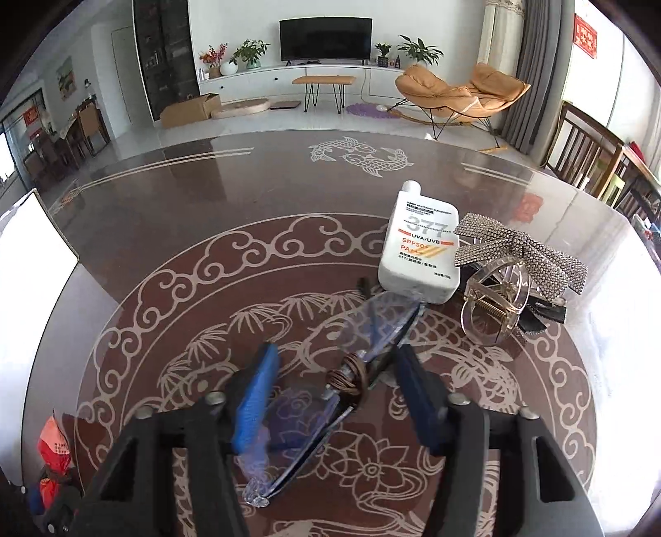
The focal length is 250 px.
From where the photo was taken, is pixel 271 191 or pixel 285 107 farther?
pixel 285 107

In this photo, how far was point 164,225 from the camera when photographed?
19.3 cm

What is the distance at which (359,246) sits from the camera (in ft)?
0.576

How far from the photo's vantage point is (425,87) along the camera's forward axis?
1319 mm

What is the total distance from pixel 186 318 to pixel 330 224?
122mm

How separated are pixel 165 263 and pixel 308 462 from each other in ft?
0.557

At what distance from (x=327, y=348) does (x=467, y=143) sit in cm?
201.0

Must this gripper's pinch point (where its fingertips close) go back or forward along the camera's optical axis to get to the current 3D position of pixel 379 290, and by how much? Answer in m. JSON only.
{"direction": "forward", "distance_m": 0.025}

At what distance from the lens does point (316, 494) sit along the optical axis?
87 millimetres

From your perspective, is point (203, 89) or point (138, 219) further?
point (203, 89)

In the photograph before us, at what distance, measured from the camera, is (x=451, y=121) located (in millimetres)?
1238

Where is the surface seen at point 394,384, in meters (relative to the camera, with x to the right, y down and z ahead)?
(0.030, 0.052, 0.121)

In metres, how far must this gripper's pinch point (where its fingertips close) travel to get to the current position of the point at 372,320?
0.027

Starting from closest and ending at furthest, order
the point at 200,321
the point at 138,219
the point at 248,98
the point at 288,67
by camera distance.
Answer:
the point at 200,321
the point at 138,219
the point at 288,67
the point at 248,98

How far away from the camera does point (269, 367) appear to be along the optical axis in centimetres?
10.0

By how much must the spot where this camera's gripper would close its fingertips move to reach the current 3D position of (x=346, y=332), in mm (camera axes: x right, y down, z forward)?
(5, -10, 8)

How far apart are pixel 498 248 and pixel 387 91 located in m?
2.596

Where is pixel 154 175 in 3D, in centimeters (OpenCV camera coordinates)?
(-24.6, -14.7, 25.9)

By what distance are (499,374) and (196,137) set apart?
2377 millimetres

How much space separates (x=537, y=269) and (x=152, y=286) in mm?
249

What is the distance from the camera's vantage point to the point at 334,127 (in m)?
1.572

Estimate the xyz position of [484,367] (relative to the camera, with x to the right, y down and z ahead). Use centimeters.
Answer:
(8.6, 4.8, 12.4)

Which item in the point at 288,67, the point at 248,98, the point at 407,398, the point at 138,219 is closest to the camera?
the point at 407,398

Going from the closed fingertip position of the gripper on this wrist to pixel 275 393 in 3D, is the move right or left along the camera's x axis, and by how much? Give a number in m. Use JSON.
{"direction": "left", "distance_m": 0.031}

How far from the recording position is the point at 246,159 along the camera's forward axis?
259mm

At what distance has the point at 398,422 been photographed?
10.9 cm
